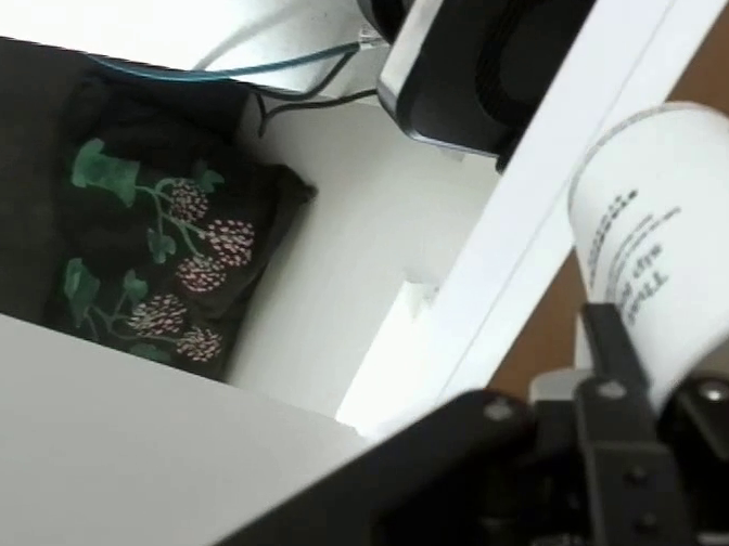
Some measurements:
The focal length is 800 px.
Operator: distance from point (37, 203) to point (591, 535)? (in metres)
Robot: The distance separating point (37, 203) and point (591, 535) is roughly 1.294 metres.
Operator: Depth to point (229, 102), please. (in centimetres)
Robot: The range from the camera to point (229, 102) is 127.7 centimetres.
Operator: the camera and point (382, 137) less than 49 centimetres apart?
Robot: no
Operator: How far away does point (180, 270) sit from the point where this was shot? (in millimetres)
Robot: Relative to the camera, point (180, 270) sits at a depth of 1171 millimetres.
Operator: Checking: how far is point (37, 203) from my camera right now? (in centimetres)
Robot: From where the picture was taken, point (37, 203) is about 126.8 centimetres away.
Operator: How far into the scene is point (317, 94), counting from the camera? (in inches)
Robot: Looking through the camera, point (317, 94) is about 34.8 inches away.
